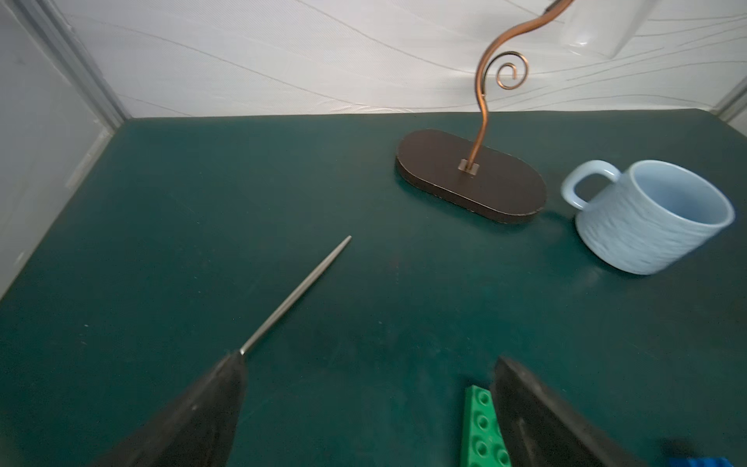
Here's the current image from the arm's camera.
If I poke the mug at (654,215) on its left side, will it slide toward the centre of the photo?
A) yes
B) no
B
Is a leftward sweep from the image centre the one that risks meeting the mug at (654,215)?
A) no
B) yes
A
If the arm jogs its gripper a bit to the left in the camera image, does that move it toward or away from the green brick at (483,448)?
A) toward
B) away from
B
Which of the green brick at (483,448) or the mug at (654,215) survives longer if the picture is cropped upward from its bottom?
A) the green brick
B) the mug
B
